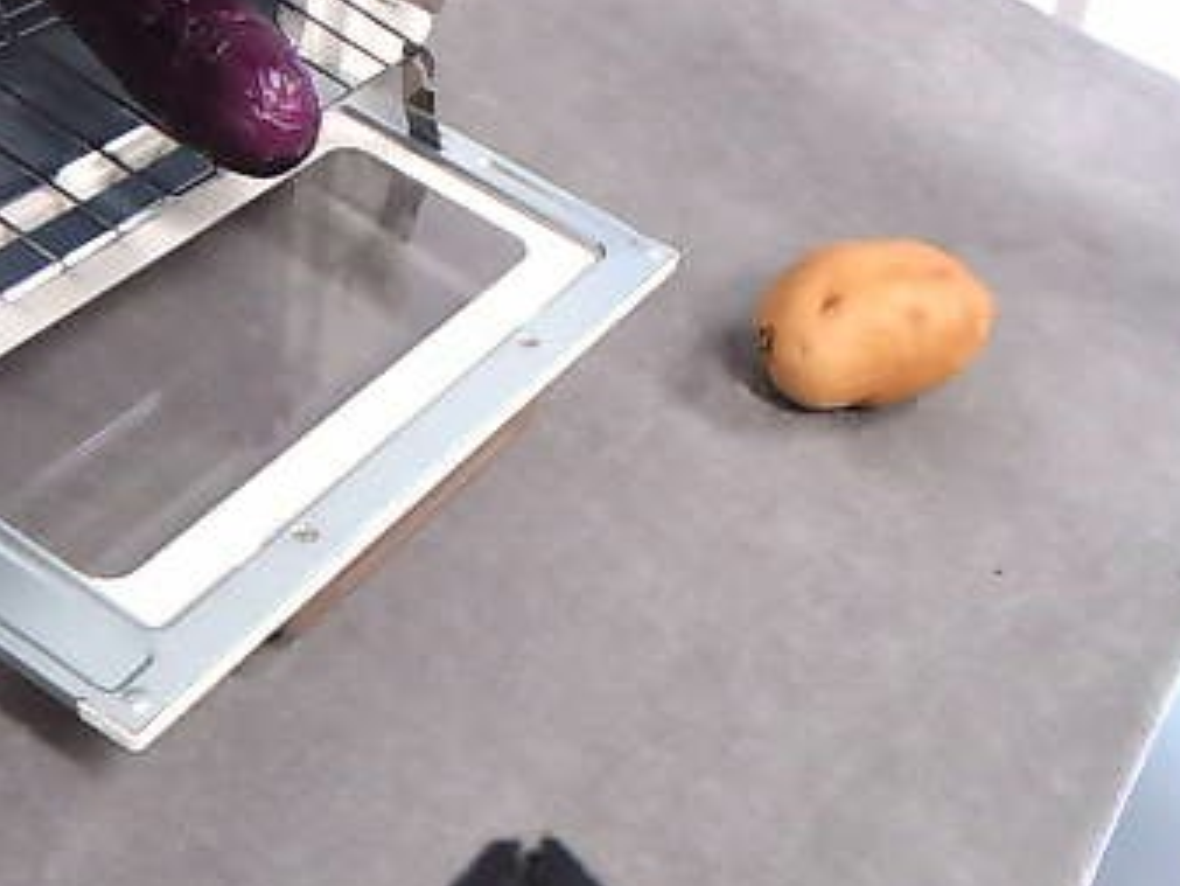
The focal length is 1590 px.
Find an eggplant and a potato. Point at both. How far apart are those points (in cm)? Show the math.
Eggplant: at (204, 64), depth ≈ 47.9 cm
Potato: at (866, 323), depth ≈ 57.7 cm
Difference in the image plane ≈ 22.9 cm
Depth difference = 57.7 − 47.9 = 9.8 cm
Total distance = √(difference in the image plane² + depth difference²) = √(22.9² + 9.8²) = 24.9 cm
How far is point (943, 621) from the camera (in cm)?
55.4
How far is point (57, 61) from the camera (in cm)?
60.5
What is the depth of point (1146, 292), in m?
0.714
